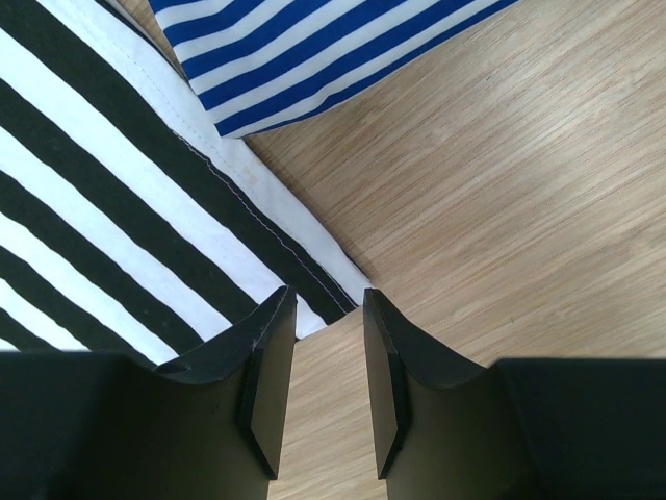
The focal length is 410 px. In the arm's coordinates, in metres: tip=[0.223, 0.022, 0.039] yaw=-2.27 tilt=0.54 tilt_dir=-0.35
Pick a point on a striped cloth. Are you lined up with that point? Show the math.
Striped cloth: at (147, 236)
Where the gripper would land: (341, 267)
Gap right in the picture ≈ -0.090 m
Gap up in the picture ≈ 0.009 m
Picture right, in the arm's axes = (cos(yaw), sin(yaw)) = (cos(-2.27), sin(-2.27)) = (-0.644, -0.765)
Picture up, in the arm's axes = (-sin(yaw), cos(yaw)) = (0.765, -0.644)
Move = gap right × picture right + gap up × picture up = -0.090 × (-0.644, -0.765) + 0.009 × (0.765, -0.644) = (0.065, 0.063) m
Goal = tip + move = (0.223, 0.022) + (0.065, 0.063) = (0.288, 0.085) m
Length of the move = √(0.065² + 0.063²) = 0.091 m
Lined up (within 0.02 m)? 0.091 ≥ 0.02, so no
